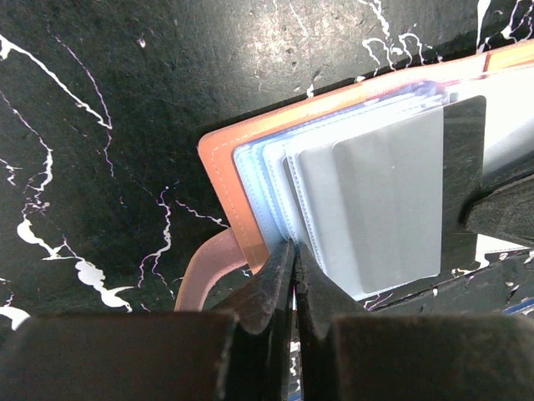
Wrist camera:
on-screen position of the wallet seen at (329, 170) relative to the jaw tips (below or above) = above
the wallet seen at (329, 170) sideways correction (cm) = 1.3 to the right
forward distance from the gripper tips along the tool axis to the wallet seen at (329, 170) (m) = 0.005
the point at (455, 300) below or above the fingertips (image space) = below
